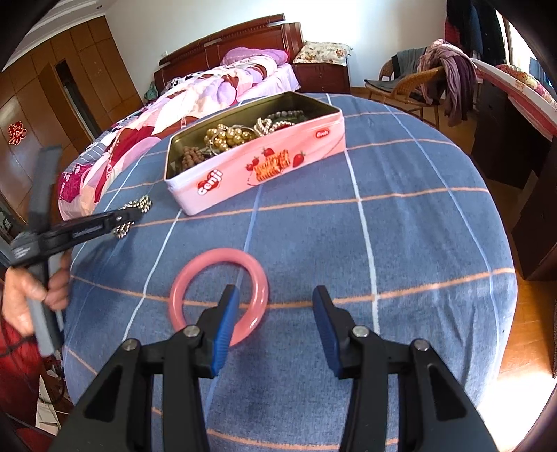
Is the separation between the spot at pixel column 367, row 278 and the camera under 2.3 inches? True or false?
False.
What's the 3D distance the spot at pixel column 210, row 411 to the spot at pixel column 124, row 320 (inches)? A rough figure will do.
Approximately 5 inches.
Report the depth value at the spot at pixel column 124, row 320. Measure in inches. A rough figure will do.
6 inches or so.
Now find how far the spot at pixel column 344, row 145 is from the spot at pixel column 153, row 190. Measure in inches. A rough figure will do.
About 10 inches.
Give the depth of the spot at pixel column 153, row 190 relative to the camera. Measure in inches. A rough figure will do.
Roughly 11 inches.
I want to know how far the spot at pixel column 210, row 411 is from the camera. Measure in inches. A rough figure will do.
It's roughly 4 inches from the lens.
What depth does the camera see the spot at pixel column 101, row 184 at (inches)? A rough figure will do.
It's about 27 inches away.
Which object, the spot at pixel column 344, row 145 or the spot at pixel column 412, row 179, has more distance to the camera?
The spot at pixel column 344, row 145 is further away.
